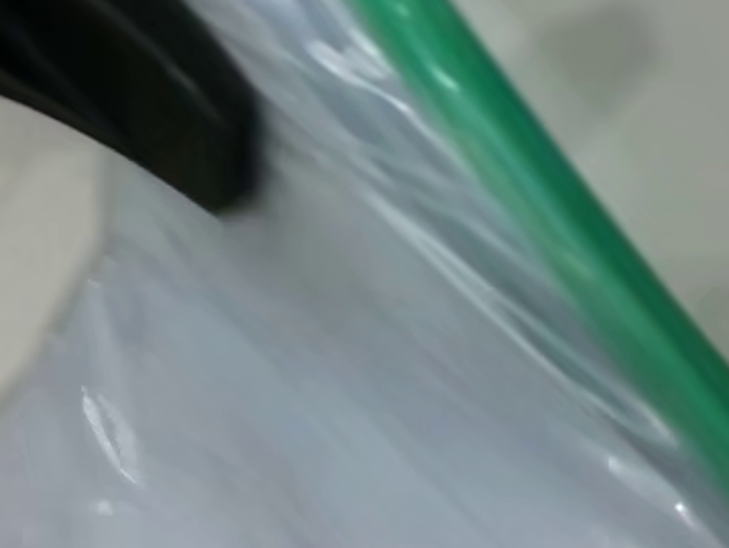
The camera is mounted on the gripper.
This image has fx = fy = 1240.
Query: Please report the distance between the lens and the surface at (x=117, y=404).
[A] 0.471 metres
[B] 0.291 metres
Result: [B]
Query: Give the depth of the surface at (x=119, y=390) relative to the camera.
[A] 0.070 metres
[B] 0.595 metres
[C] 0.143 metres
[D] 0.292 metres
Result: [D]
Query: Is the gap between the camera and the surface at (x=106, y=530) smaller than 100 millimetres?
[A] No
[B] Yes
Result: [A]
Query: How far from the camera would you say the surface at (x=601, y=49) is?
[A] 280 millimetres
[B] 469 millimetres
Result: [A]
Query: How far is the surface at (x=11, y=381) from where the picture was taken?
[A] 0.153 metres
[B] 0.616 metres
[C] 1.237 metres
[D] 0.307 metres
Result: [D]
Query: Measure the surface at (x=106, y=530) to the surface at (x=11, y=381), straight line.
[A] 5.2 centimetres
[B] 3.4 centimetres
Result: [A]
